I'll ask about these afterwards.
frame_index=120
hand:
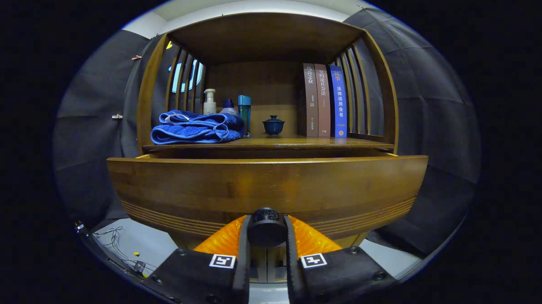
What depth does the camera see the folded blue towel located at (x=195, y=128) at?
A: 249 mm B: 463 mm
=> A
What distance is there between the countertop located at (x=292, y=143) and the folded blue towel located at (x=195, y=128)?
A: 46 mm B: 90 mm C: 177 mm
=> C
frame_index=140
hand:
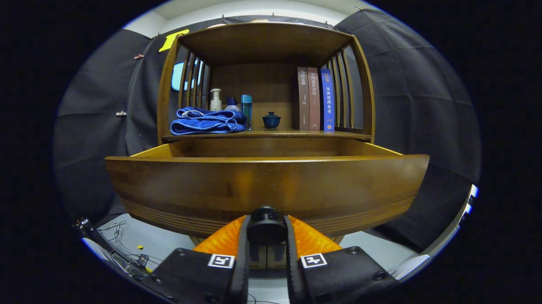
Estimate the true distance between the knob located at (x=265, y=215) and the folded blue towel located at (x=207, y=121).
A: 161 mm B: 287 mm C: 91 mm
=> B
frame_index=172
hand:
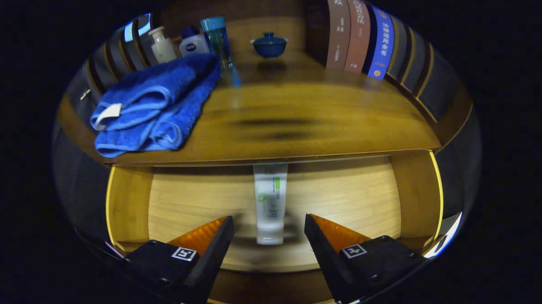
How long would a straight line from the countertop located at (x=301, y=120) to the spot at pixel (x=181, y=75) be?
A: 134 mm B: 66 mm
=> A
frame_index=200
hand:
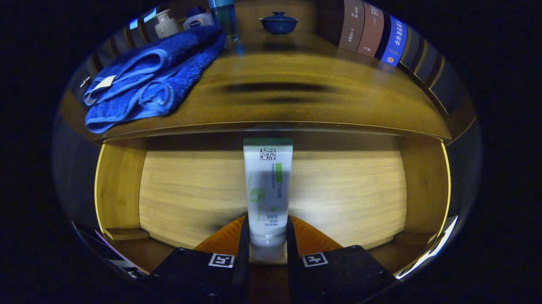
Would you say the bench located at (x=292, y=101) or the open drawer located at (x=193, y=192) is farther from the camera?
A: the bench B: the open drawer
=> B
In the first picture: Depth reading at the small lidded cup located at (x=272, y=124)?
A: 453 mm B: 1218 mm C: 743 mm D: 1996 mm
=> A
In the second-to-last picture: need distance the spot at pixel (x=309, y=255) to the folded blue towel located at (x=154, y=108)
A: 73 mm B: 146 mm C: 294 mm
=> C
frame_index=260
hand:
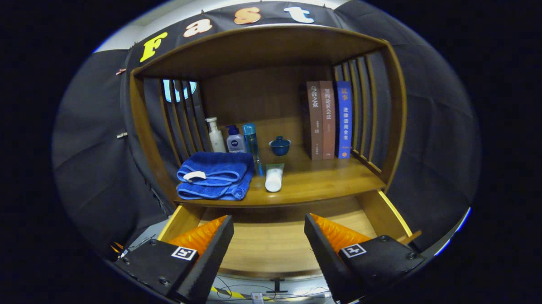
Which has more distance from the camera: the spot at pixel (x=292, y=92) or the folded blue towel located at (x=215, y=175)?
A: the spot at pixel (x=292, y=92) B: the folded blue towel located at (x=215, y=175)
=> A
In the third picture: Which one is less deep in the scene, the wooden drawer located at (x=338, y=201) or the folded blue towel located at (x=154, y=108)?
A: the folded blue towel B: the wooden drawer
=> A
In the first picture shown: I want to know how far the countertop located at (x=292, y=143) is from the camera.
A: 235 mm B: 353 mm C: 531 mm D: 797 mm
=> A
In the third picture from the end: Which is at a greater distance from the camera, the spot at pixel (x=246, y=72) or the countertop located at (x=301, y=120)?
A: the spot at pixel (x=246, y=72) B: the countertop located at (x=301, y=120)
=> A
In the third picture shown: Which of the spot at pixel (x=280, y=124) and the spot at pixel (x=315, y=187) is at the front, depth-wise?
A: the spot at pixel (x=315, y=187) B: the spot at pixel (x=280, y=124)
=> B
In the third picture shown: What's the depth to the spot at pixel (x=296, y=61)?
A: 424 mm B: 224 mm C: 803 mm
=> B
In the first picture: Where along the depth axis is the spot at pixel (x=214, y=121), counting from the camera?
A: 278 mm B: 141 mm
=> A
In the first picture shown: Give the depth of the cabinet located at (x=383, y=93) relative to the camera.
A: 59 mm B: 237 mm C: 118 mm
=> B
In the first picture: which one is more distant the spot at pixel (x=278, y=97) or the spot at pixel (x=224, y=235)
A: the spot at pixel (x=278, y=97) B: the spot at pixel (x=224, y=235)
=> A
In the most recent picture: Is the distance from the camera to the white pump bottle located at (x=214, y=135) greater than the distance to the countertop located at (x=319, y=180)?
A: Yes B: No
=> A
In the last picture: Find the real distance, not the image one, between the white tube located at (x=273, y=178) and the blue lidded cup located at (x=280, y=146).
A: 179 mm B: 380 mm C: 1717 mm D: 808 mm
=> A
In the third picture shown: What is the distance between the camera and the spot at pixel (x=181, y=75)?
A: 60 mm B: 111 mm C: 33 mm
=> B
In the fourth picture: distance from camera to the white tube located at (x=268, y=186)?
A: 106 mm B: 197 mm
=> A
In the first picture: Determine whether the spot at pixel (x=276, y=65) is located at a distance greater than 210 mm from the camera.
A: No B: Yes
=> B
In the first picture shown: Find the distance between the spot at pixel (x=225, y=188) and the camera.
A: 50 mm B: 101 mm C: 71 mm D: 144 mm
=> D
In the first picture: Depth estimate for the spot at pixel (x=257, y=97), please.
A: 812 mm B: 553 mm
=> B
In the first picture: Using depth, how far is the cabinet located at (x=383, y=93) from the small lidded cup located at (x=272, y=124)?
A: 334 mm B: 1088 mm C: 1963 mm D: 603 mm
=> A
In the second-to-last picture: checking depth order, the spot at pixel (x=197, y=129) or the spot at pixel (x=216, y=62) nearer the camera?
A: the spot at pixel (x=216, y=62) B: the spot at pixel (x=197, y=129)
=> B
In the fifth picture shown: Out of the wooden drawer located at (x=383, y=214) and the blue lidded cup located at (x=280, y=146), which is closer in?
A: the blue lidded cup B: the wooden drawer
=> B
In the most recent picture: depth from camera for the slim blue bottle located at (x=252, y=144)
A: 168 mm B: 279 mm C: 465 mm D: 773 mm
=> C
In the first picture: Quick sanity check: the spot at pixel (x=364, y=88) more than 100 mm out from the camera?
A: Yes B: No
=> A
